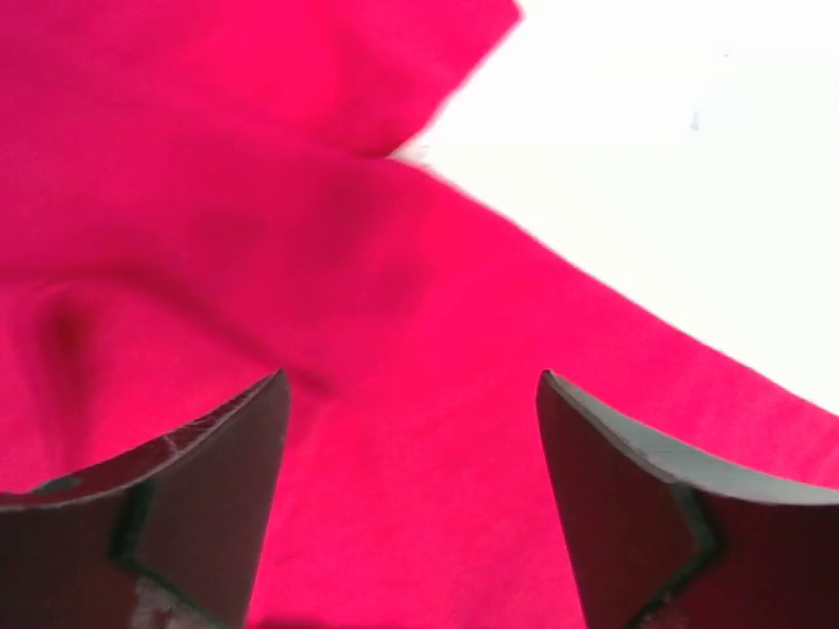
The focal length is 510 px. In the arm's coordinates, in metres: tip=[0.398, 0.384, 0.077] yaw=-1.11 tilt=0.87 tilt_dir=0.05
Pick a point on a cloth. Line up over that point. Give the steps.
Cloth: pixel (214, 228)
Going straight down, the gripper lands at: (350, 358)
Offset right in the image ≈ -0.048 m
Offset up in the image ≈ 0.049 m
Image right, in the arm's axes = (cos(yaw), sin(yaw)) = (cos(-1.11), sin(-1.11)) = (0.445, -0.896)
Image up, in the arm's axes = (-sin(yaw), cos(yaw)) = (0.896, 0.445)
Move = offset right * image right + offset up * image up = -0.048 * (0.445, -0.896) + 0.049 * (0.896, 0.445) = (0.023, 0.065) m
Goal = tip + move = (0.398, 0.384) + (0.023, 0.065) = (0.421, 0.449) m
Length of the move = sqrt(0.023^2 + 0.065^2) = 0.069 m
Lined up already (within 0.02 m)? 0.069 >= 0.02, so no
